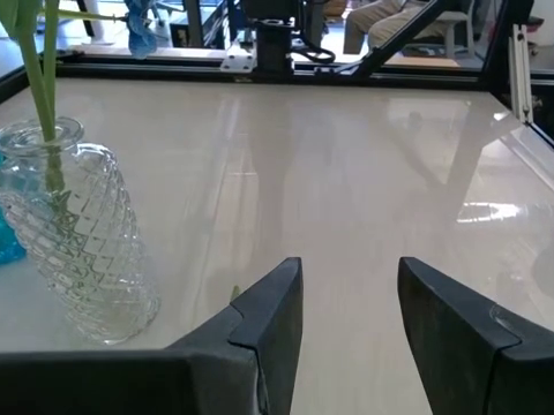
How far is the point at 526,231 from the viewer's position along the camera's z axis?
32.4 cm

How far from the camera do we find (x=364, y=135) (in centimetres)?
46.9

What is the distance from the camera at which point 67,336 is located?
252 mm

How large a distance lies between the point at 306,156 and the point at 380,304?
21.2cm

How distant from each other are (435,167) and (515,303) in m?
0.189

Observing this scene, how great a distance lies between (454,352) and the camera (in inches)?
2.68

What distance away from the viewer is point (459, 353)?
0.066 meters

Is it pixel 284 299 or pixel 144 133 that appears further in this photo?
pixel 144 133

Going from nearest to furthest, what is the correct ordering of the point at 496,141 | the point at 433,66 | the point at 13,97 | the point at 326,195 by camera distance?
the point at 326,195, the point at 496,141, the point at 13,97, the point at 433,66

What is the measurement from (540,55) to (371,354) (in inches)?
162.81

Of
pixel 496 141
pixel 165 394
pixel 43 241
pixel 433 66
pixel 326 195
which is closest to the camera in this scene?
pixel 165 394

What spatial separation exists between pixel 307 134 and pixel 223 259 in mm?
230

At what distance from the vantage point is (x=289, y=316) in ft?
0.265

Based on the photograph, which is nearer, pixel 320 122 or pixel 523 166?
pixel 523 166

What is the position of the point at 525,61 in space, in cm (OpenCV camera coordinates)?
(36.9, -21.7, 51.7)

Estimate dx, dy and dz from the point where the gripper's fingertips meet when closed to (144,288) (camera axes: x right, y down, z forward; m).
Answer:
(-0.103, 0.031, 0.134)

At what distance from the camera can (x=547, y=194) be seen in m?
0.367

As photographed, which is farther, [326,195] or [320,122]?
[320,122]

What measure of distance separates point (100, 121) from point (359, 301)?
403 millimetres

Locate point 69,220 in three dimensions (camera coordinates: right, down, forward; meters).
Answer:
(-0.092, 0.006, 0.177)

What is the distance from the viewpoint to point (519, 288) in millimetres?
272

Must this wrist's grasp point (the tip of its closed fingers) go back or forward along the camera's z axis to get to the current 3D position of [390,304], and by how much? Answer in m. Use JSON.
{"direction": "forward", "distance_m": 0.156}

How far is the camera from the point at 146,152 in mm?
434

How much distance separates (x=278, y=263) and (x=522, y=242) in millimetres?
219

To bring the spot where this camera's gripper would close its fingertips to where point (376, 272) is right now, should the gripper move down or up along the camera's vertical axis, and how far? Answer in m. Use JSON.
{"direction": "down", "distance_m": 0.032}

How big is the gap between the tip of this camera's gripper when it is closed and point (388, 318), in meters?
0.169

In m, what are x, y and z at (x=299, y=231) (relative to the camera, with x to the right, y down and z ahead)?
(0.021, 0.021, 0.329)
